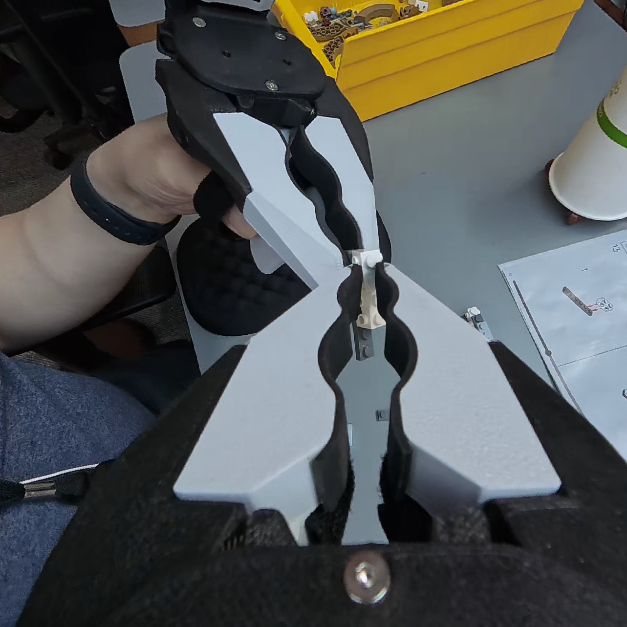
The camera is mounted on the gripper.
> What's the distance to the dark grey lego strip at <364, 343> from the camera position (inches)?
Around 6.6 inches.
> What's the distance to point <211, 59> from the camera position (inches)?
Around 7.0 inches.
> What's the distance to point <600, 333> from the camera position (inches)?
Around 11.6 inches.
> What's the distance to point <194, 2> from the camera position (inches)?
Around 7.4 inches.
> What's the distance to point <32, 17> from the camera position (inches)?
Around 21.3 inches.
